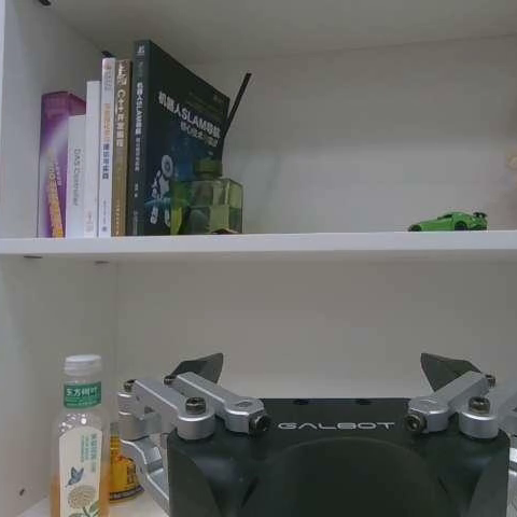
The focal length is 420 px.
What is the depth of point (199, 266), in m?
0.702
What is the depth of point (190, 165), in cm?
62.5
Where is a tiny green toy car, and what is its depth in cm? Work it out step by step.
Pixel: (461, 221)
Opposite edges: (419, 222), (486, 220)
Span in pixels = √((486 - 419)² + (222 - 220)²) = 67 px
Actual span ≈ 6.7 cm
Depth = focal length · actual span / span in pixels = 420 · 6.7 / 67 = 42.0 cm
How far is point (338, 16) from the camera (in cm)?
58.5
